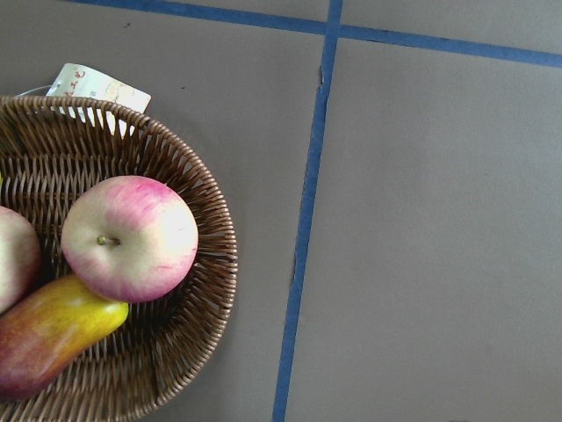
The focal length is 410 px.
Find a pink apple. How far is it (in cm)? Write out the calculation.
Pixel: (129, 237)
Opposite edges: (84, 192), (176, 284)
Size in the image = √((176 - 84)² + (284 - 192)²) = 130 px
Physical size ≈ 8.0 cm
Depth = focal length · physical size / size in the image = 410 · 8.0 / 130 = 25.2 cm
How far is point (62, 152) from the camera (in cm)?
30.4
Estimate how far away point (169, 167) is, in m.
0.293
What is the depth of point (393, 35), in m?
0.315
